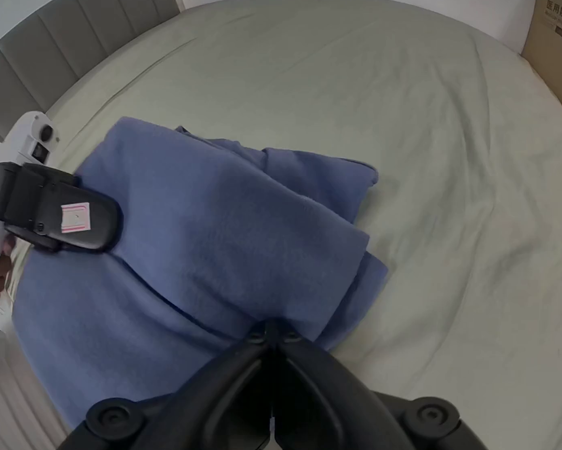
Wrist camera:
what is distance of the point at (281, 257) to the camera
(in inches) Around 4.2 in.
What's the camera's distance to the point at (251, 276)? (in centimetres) Approximately 10.6 cm.
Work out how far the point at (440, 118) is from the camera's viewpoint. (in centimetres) About 16.0 cm.
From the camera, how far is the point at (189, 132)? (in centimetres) Roughly 17.4 cm from the viewpoint.
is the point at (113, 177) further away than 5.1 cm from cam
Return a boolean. True
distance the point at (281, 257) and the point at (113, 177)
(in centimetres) Around 12.0 cm.
